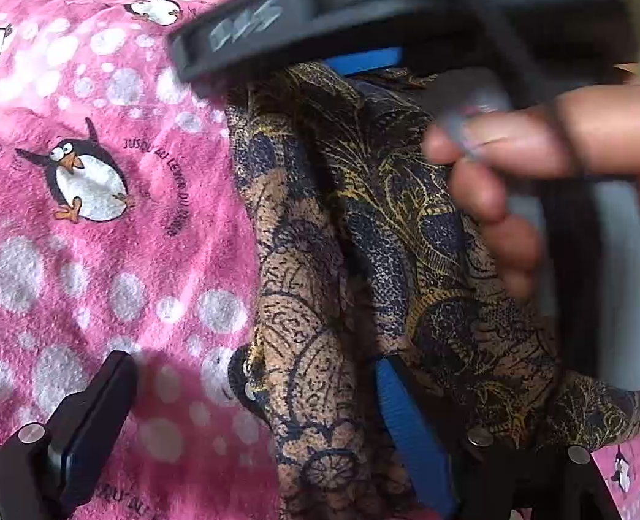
Distance (the spot at pixel (546, 268), the pink penguin blanket near (14, 233)) (cm): 16
the pink penguin blanket near (14, 233) depth from viewpoint (cm): 9
dist the spot at pixel (512, 24) to the spot at pixel (113, 287) (cm): 13
the spot at pixel (520, 455) z distance from camera (cm): 7
farther target (the spot at pixel (512, 24), the spot at pixel (498, 219)): spot at pixel (498, 219)
distance from camera to the spot at pixel (546, 268) (cm): 10
the spot at pixel (36, 328) distance from viewpoint (cm): 9
the spot at pixel (113, 287) z distance from camera (cm): 11
